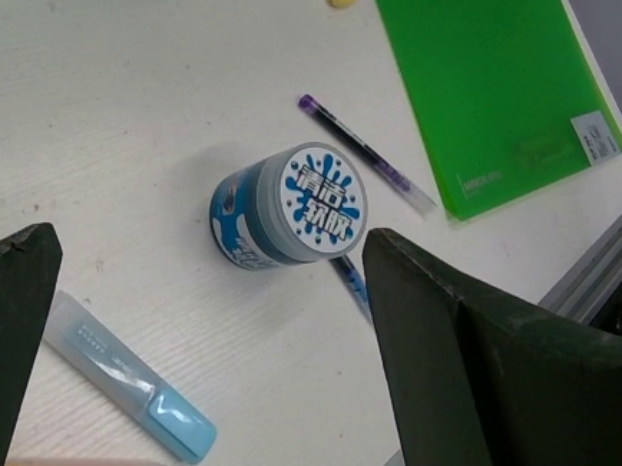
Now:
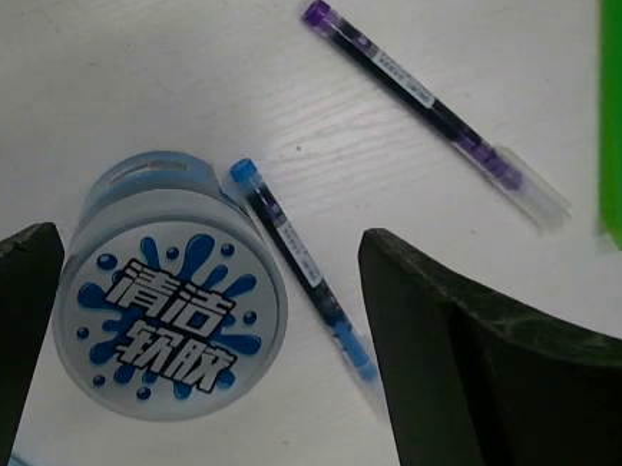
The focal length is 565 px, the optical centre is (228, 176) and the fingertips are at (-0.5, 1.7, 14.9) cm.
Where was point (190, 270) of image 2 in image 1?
[326, 171]
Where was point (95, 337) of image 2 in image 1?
[294, 206]
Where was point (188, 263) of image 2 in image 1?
[325, 168]
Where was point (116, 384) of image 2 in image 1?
[306, 234]
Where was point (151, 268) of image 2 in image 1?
[311, 170]
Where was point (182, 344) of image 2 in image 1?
[329, 212]
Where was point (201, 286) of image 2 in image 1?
[331, 180]
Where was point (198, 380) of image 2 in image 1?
[338, 233]
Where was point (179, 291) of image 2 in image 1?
[323, 183]
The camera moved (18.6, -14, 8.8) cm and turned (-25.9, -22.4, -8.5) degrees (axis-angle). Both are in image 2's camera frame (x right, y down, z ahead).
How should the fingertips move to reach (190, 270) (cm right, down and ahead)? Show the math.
In image 1: (326, 171)
Lens distortion: small
Without the rotation = (326, 171) rotated by (25.9, 22.4, 8.5) degrees = (640, -93)
Shift in x = 640 - 190 = 450 px
Pixels from centre = 640 - 228 = 412 px
Depth = (focal length * move right - pixels from centre * move ahead) / shift = (565 * 18.6 - 412 * 8.8) / 450 = (10509 - 3625.6) / 450 = 6883.4 / 450 = 15.3 cm
Right of the camera = (x - centre x) * depth / focal length = (190 - 228) * 15.3 / 565 = -1.0 cm
Down from the camera = (y - centre y) * depth / focal length = (270 - 176) * 15.3 / 565 = 2.5 cm
From the fingertips = (right, down, depth) - fingertips = (-1.0, 2.5, 15.3) - (-0.5, 1.7, 14.9) = (-0.5, 0.8, 0.4) cm
Between the fingers? yes
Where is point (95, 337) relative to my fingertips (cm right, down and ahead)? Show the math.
In image 1: (294, 206)
Lens distortion: small
Without the rotation = (294, 206) rotated by (25.9, 22.4, 8.5) degrees = (578, -48)
Shift in x = 578 - 95 = 483 px
Pixels from centre = 578 - 228 = 350 px
Depth = (focal length * move right - pixels from centre * move ahead) / shift = (565 * 18.6 - 350 * 8.8) / 483 = (10509 - 3080) / 483 = 7429 / 483 = 15.4 cm
Right of the camera = (x - centre x) * depth / focal length = (95 - 228) * 15.4 / 565 = -3.6 cm
Down from the camera = (y - centre y) * depth / focal length = (337 - 176) * 15.4 / 565 = 4.4 cm
From the fingertips = (right, down, depth) - fingertips = (-3.6, 4.4, 15.4) - (-0.5, 1.7, 14.9) = (-3.1, 2.7, 0.5) cm
Between the fingers? no
